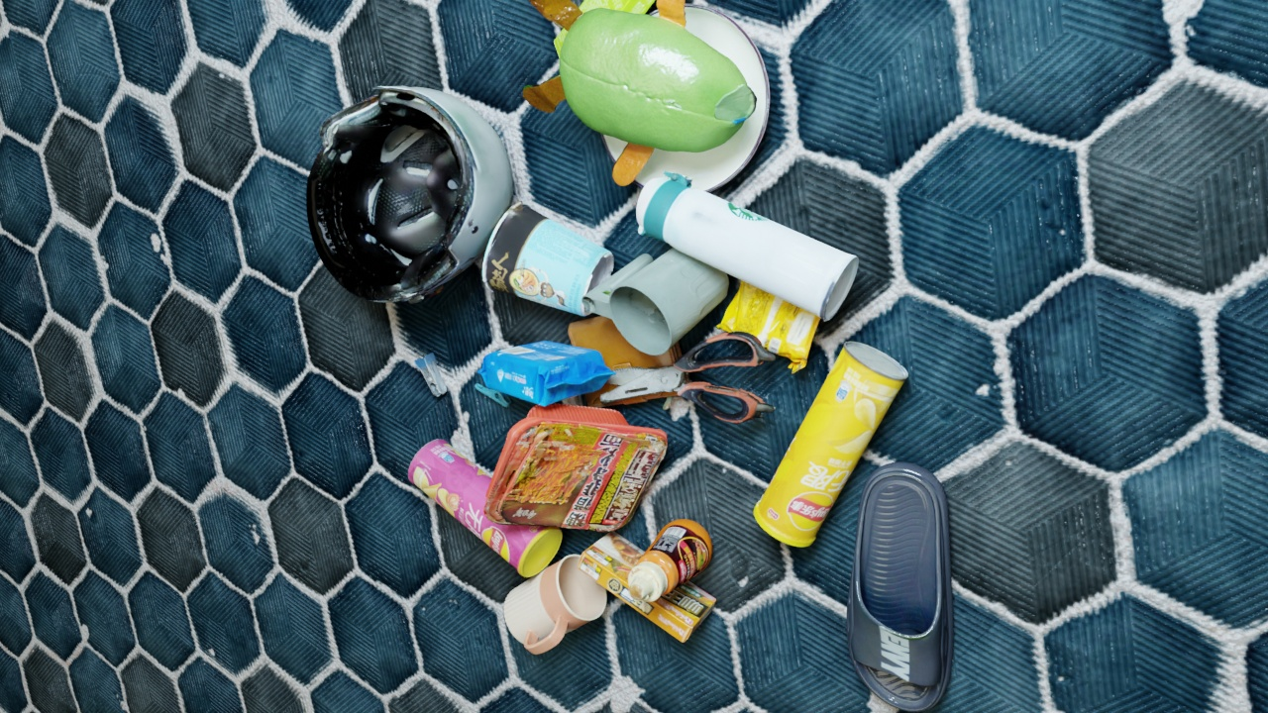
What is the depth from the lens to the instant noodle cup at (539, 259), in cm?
102.4
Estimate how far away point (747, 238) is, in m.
0.857
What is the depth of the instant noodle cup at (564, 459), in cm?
103.6
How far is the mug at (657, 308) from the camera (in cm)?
96.1
